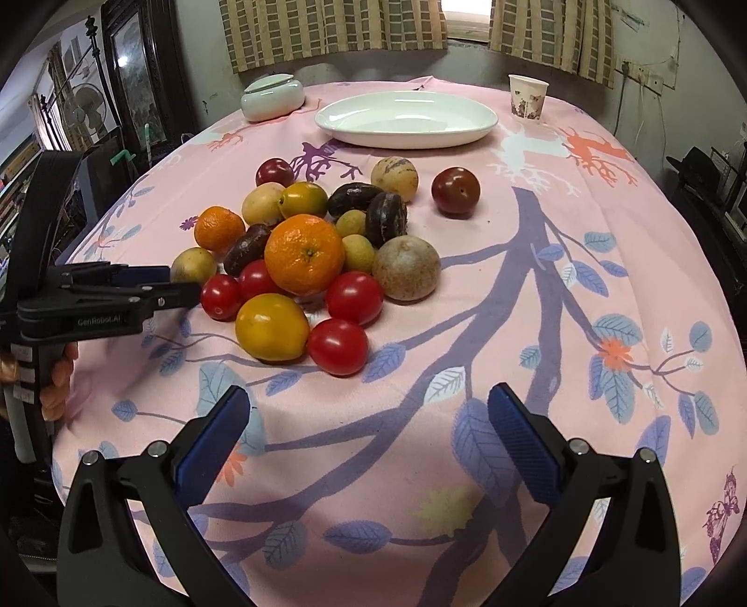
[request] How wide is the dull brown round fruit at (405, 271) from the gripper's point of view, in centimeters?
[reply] 3.9 cm
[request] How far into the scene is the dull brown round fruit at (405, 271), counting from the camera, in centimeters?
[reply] 15.8 cm
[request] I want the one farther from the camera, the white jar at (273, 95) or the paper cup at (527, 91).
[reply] the white jar
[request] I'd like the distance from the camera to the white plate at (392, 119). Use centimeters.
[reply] 37.6 cm
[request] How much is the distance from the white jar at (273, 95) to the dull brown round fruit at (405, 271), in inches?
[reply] 20.6 in
